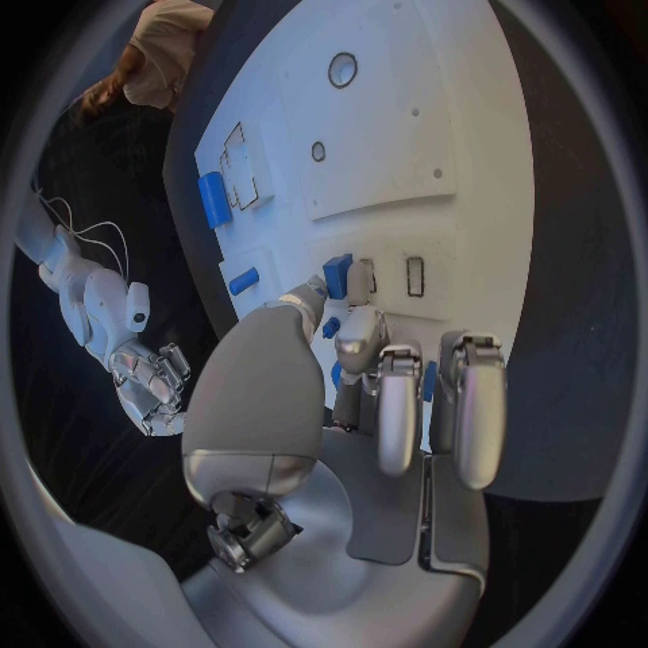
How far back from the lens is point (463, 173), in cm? I'd estimate 7.2 cm.
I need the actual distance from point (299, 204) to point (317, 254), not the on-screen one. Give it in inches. The distance is about 1.5 in.
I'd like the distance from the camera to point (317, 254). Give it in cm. It's about 15.2 cm away.
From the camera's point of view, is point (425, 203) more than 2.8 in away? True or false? true
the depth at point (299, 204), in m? Roughly 0.140 m from the viewpoint.
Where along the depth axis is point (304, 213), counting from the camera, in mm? 142 mm from the camera.
